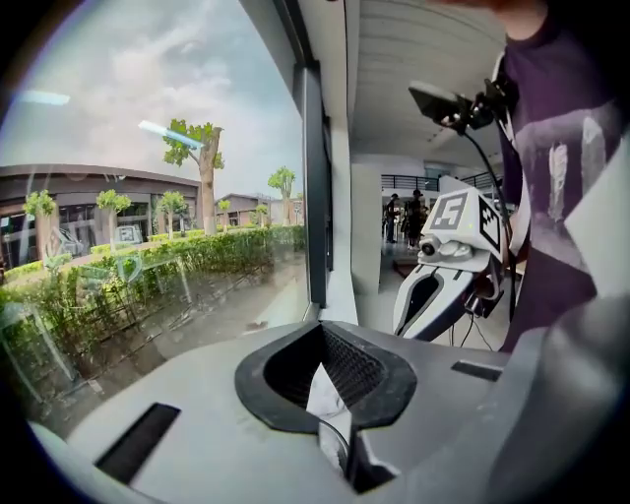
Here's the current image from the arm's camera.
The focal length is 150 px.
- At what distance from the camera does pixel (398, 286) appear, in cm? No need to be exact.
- Maybe 196cm.
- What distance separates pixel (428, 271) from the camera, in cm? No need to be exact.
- Maybe 16cm.
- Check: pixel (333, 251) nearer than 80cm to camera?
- no
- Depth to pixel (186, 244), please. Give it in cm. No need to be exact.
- Roughly 33cm from the viewpoint.
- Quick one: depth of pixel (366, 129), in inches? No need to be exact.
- Around 82in.
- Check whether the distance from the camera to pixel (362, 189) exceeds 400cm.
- no
